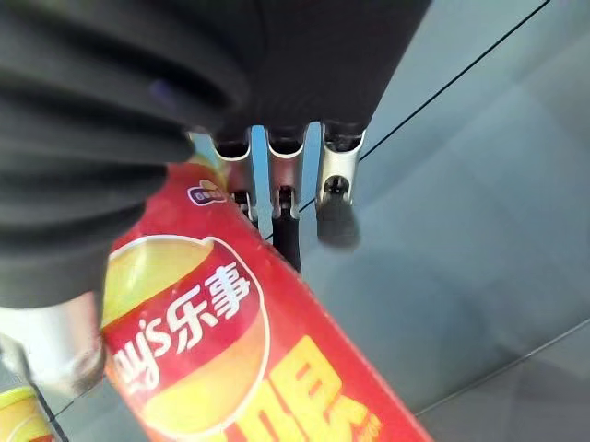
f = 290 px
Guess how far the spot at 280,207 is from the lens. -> 0.131 m.
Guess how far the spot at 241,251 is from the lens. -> 0.089 m.
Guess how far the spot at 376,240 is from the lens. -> 0.263 m.
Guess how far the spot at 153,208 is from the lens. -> 0.087 m.
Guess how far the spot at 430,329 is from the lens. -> 0.248 m.
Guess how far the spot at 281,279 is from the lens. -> 0.090 m.
